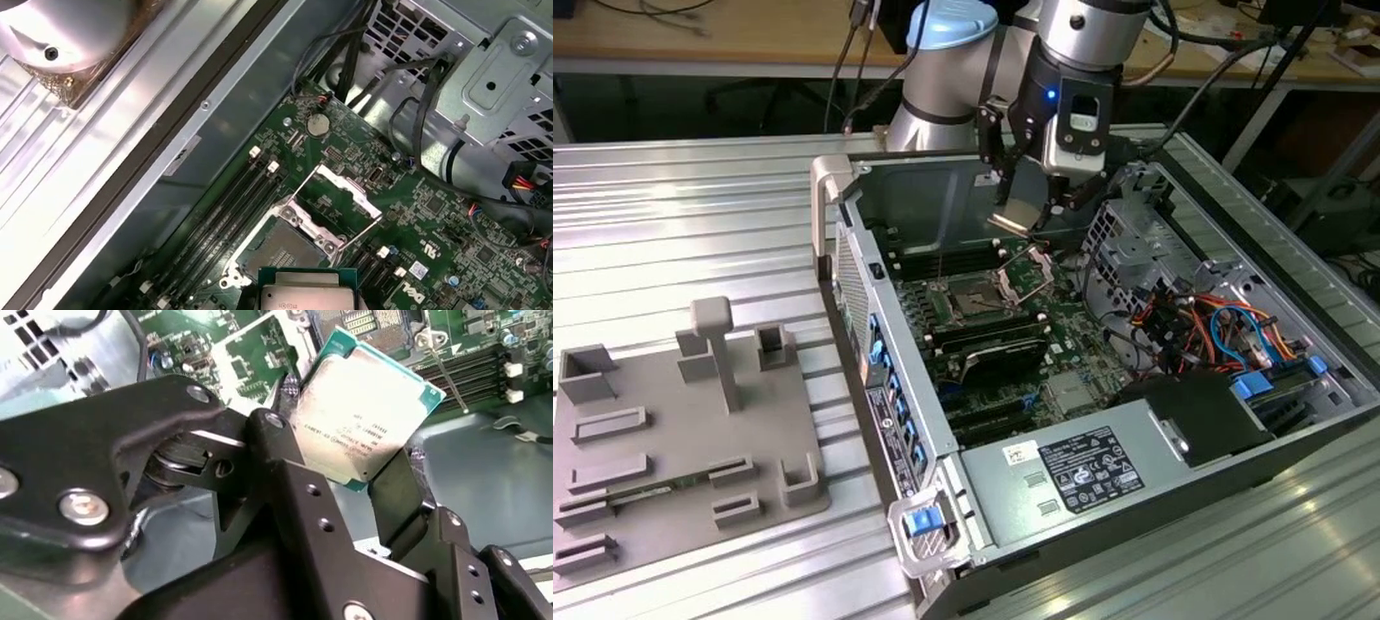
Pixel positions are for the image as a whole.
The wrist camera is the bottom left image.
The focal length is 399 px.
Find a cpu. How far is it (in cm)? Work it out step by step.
Pixel: (364, 407)
Edge pixels: (303, 382), (404, 445)
Size in pixels = √((404 - 303)² + (445 - 382)²) = 119 px
Physical size ≈ 4.5 cm
Depth = focal length · physical size / size in pixels = 399 · 4.5 / 119 = 15.1 cm
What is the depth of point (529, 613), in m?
0.107
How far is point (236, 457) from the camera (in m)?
0.112
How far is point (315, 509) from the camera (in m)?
0.087
